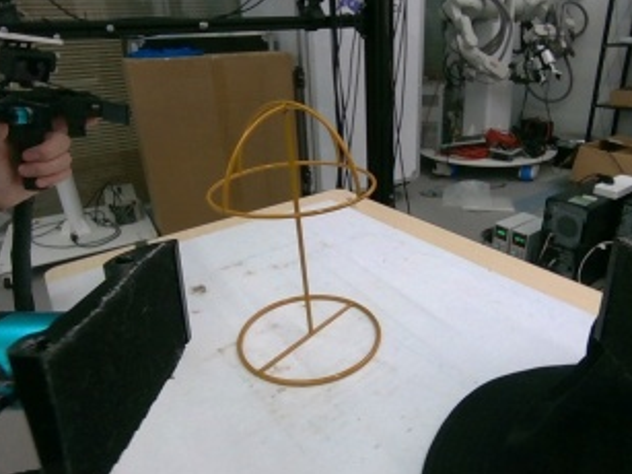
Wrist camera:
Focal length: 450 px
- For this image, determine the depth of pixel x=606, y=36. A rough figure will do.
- 2.7 m
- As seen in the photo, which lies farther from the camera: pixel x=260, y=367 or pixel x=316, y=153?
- Pixel x=316, y=153
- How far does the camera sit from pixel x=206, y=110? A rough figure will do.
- 2.1 m
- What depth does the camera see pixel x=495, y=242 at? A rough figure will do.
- 2.0 m
